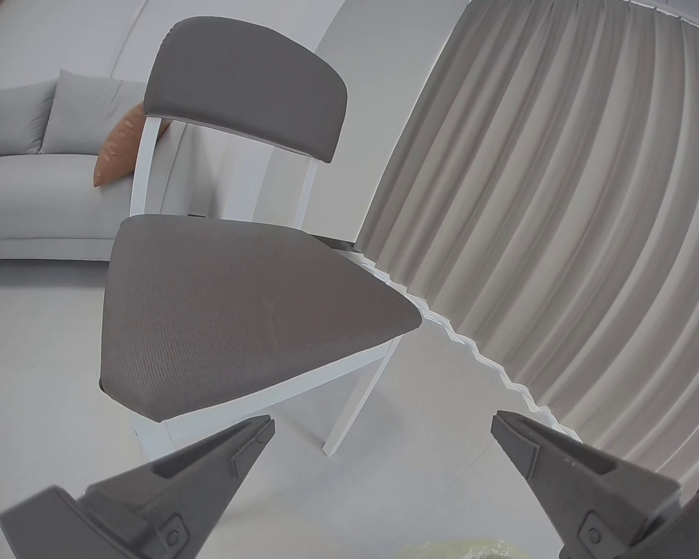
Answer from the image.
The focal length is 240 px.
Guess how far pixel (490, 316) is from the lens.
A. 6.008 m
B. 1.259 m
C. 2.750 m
B. 1.259 m
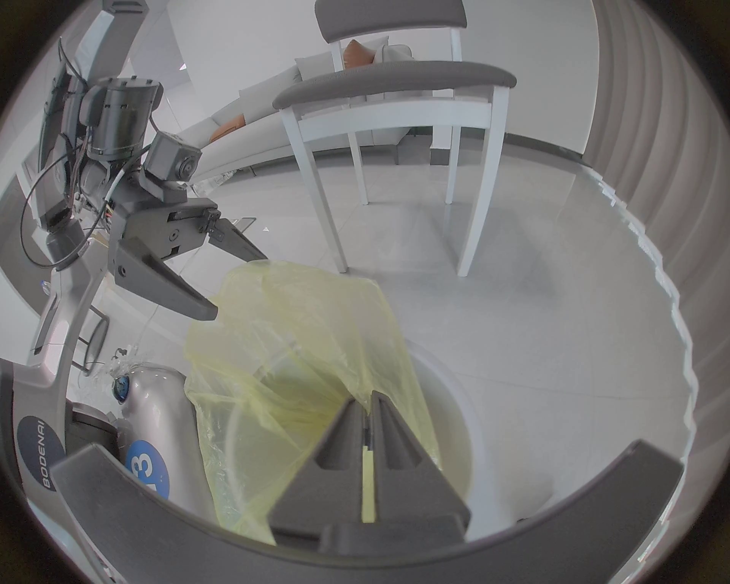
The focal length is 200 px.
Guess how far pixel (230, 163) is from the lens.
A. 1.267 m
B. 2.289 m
A. 1.267 m
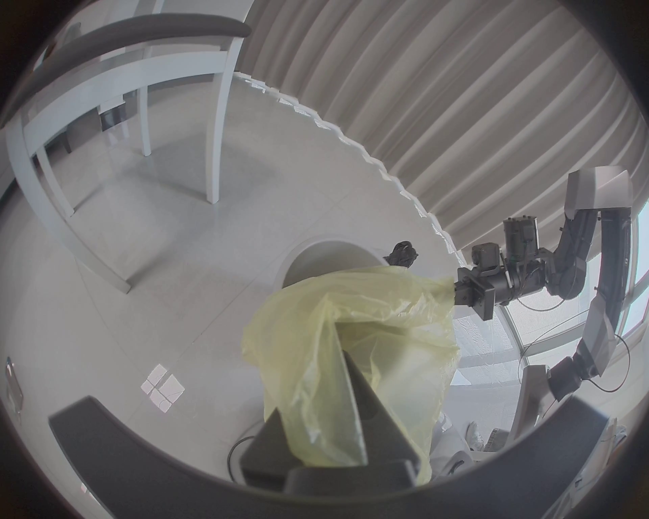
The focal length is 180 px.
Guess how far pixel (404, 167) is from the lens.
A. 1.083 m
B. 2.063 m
A. 1.083 m
